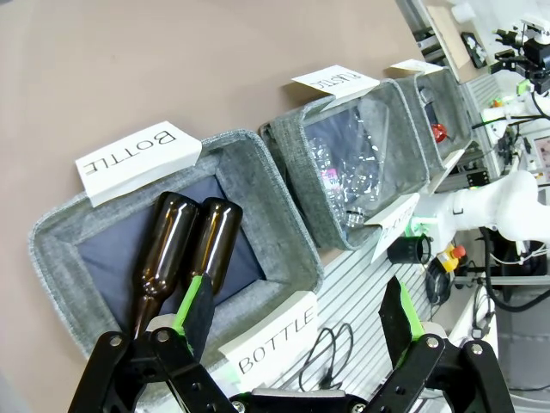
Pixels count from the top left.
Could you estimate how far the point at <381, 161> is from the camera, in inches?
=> Its depth is about 23.6in.
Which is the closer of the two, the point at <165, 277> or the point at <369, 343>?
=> The point at <165, 277> is closer to the camera.
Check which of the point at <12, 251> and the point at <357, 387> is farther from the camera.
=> That's the point at <357, 387>.
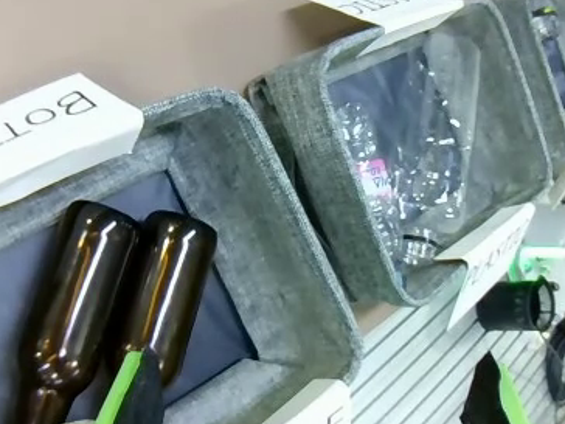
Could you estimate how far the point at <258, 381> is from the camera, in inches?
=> Its depth is about 16.3in.
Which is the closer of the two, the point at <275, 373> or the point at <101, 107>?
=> The point at <101, 107> is closer to the camera.
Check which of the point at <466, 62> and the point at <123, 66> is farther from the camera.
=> That's the point at <466, 62>.
